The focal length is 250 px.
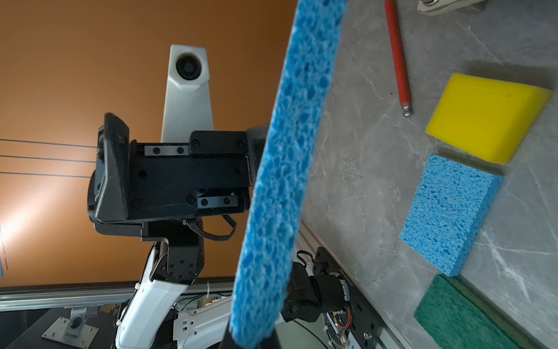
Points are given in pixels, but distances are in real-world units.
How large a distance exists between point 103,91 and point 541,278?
73.7 centimetres

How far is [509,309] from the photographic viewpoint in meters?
0.285

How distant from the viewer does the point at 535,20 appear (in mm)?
279

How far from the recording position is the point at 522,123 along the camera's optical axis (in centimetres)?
26.9

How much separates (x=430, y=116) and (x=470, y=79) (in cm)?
7.2

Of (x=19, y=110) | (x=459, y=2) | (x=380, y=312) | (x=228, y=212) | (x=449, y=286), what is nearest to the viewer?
(x=228, y=212)

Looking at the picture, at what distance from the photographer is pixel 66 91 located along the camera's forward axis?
0.498 meters

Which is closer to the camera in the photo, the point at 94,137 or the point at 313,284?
the point at 313,284

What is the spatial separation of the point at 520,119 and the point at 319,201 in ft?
1.292

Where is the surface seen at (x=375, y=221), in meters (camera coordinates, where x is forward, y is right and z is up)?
(0.456, 0.162, -0.075)

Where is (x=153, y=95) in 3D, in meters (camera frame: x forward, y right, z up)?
(0.562, -0.299, 0.175)

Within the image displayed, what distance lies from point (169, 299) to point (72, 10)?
21.93 inches

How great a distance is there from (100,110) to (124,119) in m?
0.054

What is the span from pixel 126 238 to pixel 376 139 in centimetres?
65.3

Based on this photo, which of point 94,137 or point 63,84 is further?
point 94,137

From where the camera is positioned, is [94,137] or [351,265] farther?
[94,137]

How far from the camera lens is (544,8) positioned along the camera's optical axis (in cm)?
27.3

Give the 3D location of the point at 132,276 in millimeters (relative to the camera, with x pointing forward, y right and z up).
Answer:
(690, -429, -277)

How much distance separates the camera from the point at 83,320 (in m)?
0.651

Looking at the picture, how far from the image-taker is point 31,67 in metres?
0.463

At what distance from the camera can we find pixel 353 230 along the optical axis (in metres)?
0.504

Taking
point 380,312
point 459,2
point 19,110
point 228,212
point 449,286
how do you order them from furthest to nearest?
point 19,110, point 380,312, point 449,286, point 459,2, point 228,212

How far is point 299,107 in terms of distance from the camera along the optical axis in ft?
0.238
